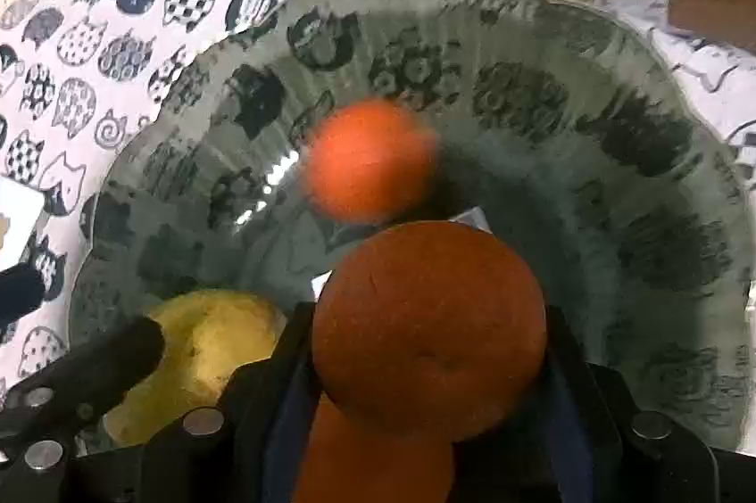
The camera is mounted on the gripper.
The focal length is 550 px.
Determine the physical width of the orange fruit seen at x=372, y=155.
4.3 cm
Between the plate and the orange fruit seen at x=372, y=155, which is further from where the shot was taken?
The plate
